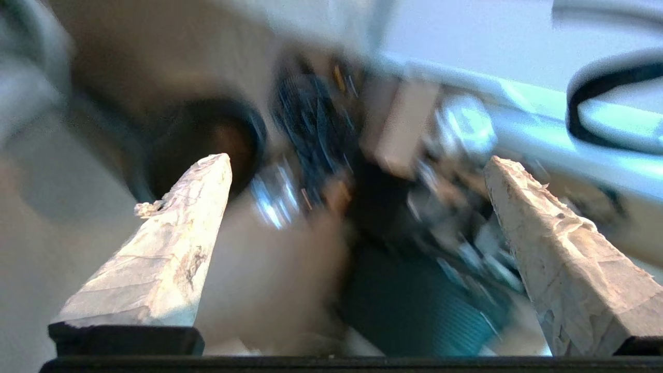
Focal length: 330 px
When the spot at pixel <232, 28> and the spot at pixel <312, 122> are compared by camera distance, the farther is the spot at pixel <312, 122>.
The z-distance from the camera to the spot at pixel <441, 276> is 124.9 cm.
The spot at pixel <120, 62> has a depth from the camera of 60.2 cm.
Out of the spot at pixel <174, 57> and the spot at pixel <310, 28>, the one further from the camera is the spot at pixel <310, 28>.
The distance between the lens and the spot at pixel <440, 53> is 89.8 cm.
